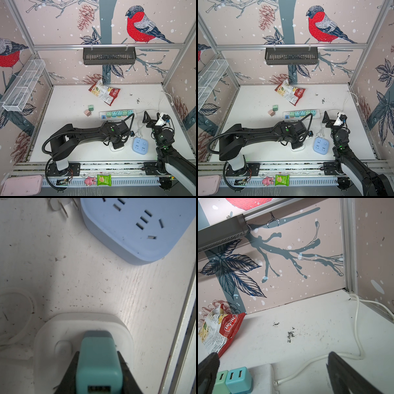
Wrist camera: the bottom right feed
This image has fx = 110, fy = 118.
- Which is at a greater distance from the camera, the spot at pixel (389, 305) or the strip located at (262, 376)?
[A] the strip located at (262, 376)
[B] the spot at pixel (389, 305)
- B
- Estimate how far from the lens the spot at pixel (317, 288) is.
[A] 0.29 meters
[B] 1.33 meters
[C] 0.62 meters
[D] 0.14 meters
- C
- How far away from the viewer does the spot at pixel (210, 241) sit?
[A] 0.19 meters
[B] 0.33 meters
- B
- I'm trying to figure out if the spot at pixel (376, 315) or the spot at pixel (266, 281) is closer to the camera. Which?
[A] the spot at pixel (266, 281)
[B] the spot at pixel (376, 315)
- B
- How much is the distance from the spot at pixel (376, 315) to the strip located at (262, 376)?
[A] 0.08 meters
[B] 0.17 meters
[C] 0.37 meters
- C
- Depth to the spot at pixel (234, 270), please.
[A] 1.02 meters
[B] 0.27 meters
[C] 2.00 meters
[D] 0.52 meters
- D
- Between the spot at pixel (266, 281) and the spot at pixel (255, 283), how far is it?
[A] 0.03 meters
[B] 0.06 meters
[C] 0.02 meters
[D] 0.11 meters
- B
